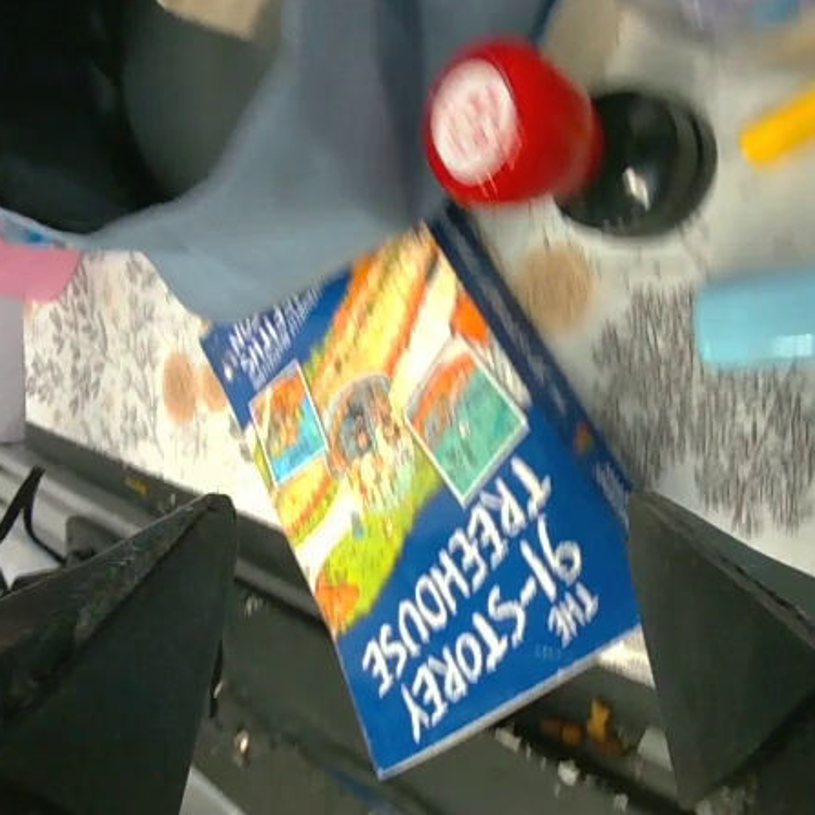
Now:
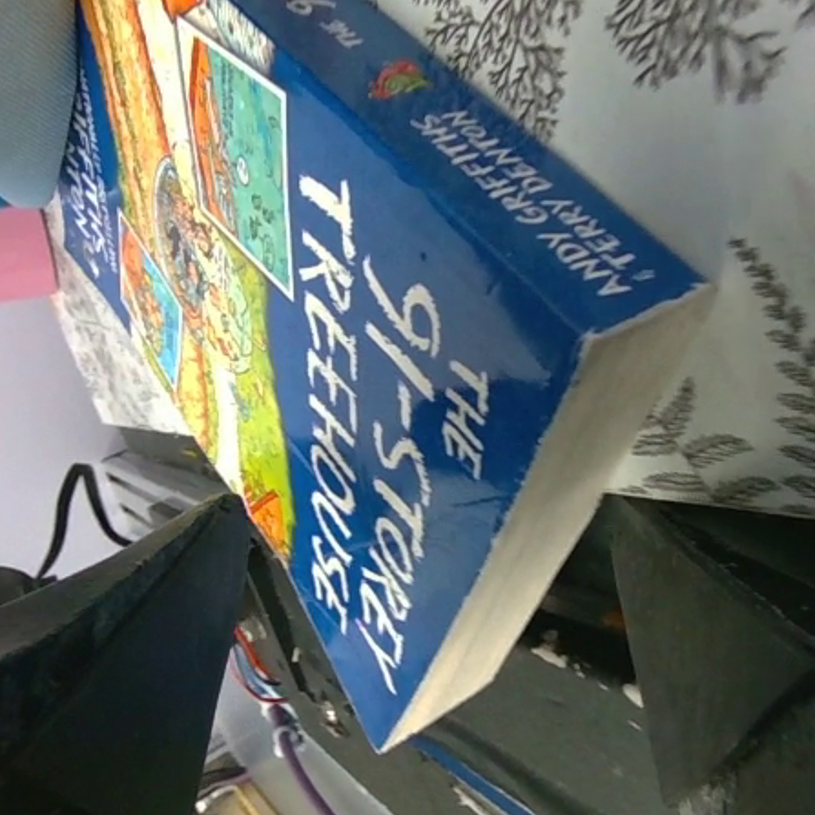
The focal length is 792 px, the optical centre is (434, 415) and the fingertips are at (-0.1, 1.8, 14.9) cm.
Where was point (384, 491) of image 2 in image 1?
[479, 623]
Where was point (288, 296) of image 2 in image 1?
[459, 499]
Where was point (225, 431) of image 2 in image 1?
[323, 534]
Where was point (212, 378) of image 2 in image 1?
[332, 499]
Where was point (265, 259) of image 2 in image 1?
[450, 472]
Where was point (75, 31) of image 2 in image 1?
[342, 273]
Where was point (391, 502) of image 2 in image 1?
[481, 630]
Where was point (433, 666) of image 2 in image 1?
[456, 732]
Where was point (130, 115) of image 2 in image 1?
[362, 335]
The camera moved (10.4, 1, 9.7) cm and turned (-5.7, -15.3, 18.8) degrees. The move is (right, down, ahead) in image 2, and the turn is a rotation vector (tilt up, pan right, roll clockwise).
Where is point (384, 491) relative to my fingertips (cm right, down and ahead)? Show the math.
In image 1: (479, 623)
Lens distortion: small
Without the rotation = (479, 623) rotated by (5.7, 15.3, -18.8) degrees = (749, 490)
Shift in x = 749 - 384 = 365 px
Pixels from centre = 749 - 434 = 315 px
Depth = (focal length * move right - pixels from centre * move ahead) / shift = (792 * 10.4 - 315 * 9.7) / 365 = (8236.8 - 3055.5) / 365 = 5181.3 / 365 = 14.2 cm
Right of the camera = (x - centre x) * depth / focal length = (384 - 434) * 14.2 / 792 = -0.9 cm
Down from the camera = (y - centre y) * depth / focal length = (491 - 415) * 14.2 / 792 = 1.4 cm
From the fingertips = (right, down, depth) - fingertips = (-0.9, 1.4, 14.2) - (-0.1, 1.8, 14.9) = (-0.8, -0.4, -0.7) cm
Would the fingertips close on that exact spot? yes
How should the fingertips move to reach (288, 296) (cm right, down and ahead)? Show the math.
In image 1: (459, 499)
Lens distortion: small
Without the rotation = (459, 499) rotated by (5.7, 15.3, -18.8) degrees = (688, 374)
Shift in x = 688 - 288 = 400 px
Pixels from centre = 688 - 434 = 254 px
Depth = (focal length * move right - pixels from centre * move ahead) / shift = (792 * 10.4 - 254 * 9.7) / 400 = (8236.8 - 2463.8) / 400 = 5773 / 400 = 14.4 cm
Right of the camera = (x - centre x) * depth / focal length = (288 - 434) * 14.4 / 792 = -2.7 cm
Down from the camera = (y - centre y) * depth / focal length = (296 - 415) * 14.4 / 792 = -2.2 cm
From the fingertips = (right, down, depth) - fingertips = (-2.7, -2.2, 14.4) - (-0.1, 1.8, 14.9) = (-2.6, -4.0, -0.5) cm
Would the fingertips close on that exact spot? no
